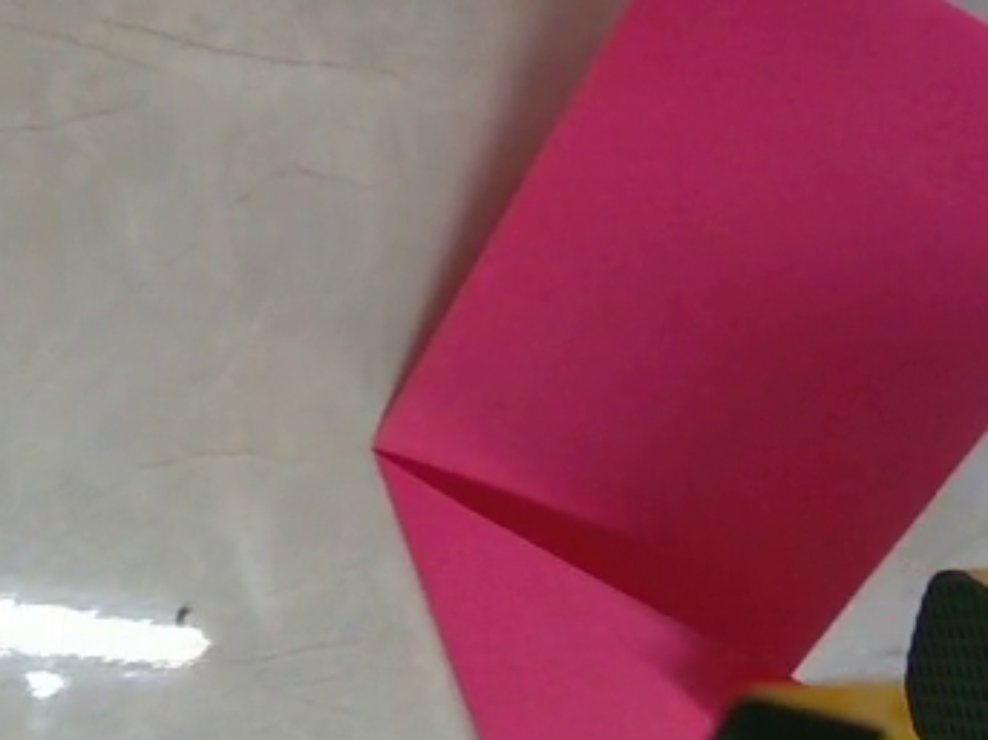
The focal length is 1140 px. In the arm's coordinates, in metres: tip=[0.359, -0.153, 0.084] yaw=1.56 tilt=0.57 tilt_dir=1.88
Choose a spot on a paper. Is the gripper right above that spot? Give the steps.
Paper: pixel (793, 289)
Going straight down, the gripper lands at: (88, 359)
Offset right in the image ~ 0.095 m
Offset up in the image ~ 0.002 m
Image right, in the arm's axes = (cos(yaw), sin(yaw)) = (cos(1.56), sin(1.56)) = (0.011, 1.000)
Image up, in the arm's axes = (-sin(yaw), cos(yaw)) = (-1.000, 0.011)
Move = offset right * image right + offset up * image up = 0.095 * (0.011, 1.000) + 0.002 * (-1.000, 0.011) = (-0.001, 0.095) m
Target = tip + move = (0.359, -0.153) + (-0.001, 0.095) = (0.358, -0.058) m
Distance to move = sqrt((-0.001)**2 + 0.095**2) = 0.095 m
Lined up (within 0.02 m)? 0.095 >= 0.02, so no
